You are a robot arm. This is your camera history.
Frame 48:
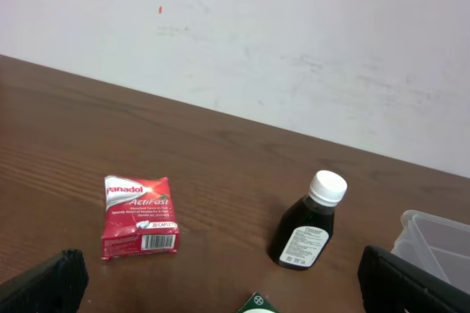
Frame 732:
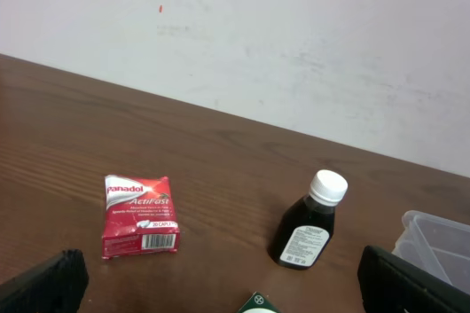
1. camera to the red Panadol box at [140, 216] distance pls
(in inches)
10.8 in
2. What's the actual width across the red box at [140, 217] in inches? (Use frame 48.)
2.6 in
